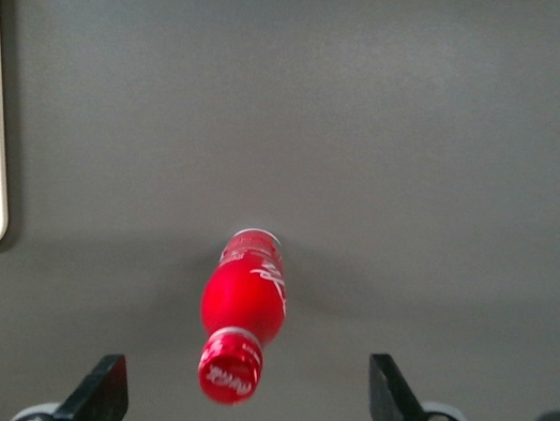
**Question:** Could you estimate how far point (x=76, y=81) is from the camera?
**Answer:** 32.8 cm or so.

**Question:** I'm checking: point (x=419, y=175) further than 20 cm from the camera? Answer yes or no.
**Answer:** Yes

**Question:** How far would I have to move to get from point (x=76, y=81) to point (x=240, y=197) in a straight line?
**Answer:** Around 16.1 cm, point to point.

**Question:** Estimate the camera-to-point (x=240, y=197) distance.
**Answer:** 34.5 cm or so.

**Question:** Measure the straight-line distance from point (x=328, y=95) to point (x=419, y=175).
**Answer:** Around 9.9 cm.

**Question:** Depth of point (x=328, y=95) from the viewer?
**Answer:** Somewhere near 33.3 cm.

